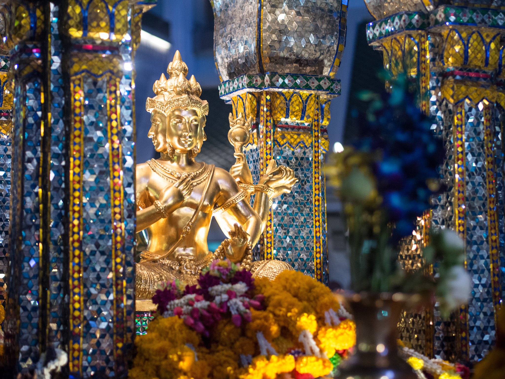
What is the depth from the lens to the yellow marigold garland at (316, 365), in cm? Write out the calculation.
Edges: (295, 361), (332, 369)
Actual size across the view: about 19.5 cm
Apparent size = sqrt((332 - 295)^2 + (369 - 361)^2) = 38 px
Focal length: about 1290 px
Distance = focal length * actual size / apparent size = 1290 * 19.5 / 38 = 662.0 cm
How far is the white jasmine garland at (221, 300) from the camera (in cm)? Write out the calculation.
Edges: (214, 298), (230, 298)
Actual size across the view: about 8.4 cm
Apparent size = 230 - 214 = 16 px
Distance = focal length * actual size / apparent size = 1290 * 8.4 / 16 = 677.2 cm
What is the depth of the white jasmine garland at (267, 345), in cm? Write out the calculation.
Edges: (258, 331), (276, 355)
Actual size across the view: about 15.5 cm
Apparent size = sqrt((276 - 258)^2 + (355 - 331)^2) = 30 px
Distance = focal length * actual size / apparent size = 1290 * 15.5 / 30 = 666.5 cm
